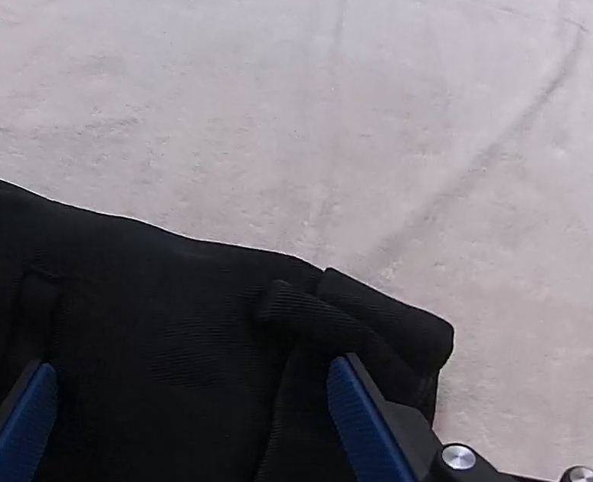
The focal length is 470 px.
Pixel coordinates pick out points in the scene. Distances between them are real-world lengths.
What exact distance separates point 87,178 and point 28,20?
168mm

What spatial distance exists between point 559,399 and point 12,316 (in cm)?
20.7

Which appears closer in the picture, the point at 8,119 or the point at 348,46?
the point at 8,119

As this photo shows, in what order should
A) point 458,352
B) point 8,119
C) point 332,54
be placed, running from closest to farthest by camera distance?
point 458,352 < point 8,119 < point 332,54

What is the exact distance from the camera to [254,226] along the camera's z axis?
0.637 feet

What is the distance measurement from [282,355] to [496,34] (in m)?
0.30

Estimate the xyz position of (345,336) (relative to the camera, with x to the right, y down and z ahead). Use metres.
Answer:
(0.013, 0.024, 0.120)

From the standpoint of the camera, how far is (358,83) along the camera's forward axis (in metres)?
0.25

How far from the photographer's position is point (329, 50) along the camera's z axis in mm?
265

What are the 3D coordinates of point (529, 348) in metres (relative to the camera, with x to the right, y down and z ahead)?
(0.103, 0.044, 0.183)

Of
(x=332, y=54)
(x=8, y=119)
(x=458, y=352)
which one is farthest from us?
(x=332, y=54)

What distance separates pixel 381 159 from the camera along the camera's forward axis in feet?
0.73

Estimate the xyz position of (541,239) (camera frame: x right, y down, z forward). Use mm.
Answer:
(123, -1, 213)

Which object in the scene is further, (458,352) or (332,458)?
(458,352)

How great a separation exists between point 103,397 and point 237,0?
0.27 meters

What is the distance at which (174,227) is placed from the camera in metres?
0.19

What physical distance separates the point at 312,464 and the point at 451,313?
0.10 meters

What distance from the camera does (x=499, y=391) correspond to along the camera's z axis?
0.563 ft

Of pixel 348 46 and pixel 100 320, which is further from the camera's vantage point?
pixel 348 46

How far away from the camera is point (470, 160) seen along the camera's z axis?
0.23m

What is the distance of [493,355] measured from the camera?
180 millimetres

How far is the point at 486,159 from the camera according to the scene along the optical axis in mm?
235

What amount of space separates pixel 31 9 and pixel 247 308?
0.29 m
